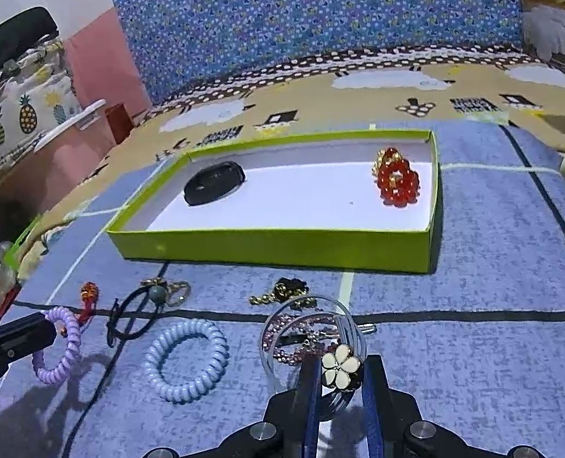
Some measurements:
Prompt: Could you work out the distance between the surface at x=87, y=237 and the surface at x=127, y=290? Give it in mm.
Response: About 171 millimetres

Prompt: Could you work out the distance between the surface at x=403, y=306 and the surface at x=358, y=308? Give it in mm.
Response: About 25 millimetres

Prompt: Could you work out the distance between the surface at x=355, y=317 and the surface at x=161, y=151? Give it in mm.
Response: About 741 millimetres

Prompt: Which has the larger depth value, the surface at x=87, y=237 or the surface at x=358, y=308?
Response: The surface at x=87, y=237

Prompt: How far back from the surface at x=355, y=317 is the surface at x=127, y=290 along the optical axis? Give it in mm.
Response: About 86 millimetres

